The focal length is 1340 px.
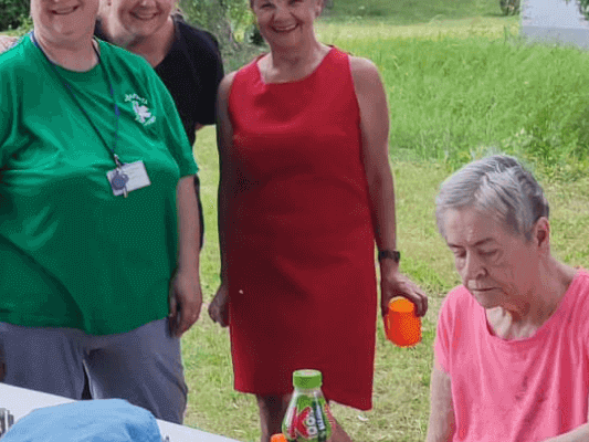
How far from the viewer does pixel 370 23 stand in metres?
23.9

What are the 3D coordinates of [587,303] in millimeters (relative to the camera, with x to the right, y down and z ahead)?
(543, 153, 2470)

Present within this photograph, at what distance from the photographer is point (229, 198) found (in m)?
3.69

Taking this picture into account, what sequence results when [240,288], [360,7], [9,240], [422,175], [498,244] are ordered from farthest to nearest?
[360,7] > [422,175] > [240,288] > [9,240] > [498,244]

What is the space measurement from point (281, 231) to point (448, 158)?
276 inches

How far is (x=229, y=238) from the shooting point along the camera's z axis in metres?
3.71

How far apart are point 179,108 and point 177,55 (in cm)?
15

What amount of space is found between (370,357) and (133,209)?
91cm

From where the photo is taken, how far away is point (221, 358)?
629 centimetres

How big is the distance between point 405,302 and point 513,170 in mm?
1072

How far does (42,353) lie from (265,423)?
2.84 ft

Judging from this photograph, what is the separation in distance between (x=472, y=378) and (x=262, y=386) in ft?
4.07

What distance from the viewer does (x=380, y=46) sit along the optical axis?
48.3ft

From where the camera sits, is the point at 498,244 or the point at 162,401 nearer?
the point at 498,244

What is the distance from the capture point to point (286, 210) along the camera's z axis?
359 centimetres

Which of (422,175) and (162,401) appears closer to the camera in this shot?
(162,401)

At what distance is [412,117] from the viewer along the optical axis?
37.6ft

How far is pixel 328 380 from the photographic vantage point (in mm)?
3741

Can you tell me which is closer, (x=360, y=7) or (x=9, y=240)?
(x=9, y=240)

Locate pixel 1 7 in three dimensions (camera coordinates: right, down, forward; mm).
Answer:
(-5278, -3863, 24461)

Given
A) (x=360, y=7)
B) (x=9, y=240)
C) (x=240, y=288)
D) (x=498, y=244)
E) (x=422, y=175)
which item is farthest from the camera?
(x=360, y=7)

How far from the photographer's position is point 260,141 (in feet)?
11.6

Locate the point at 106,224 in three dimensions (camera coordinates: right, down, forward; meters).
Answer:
(-0.44, 0.01, 3.15)
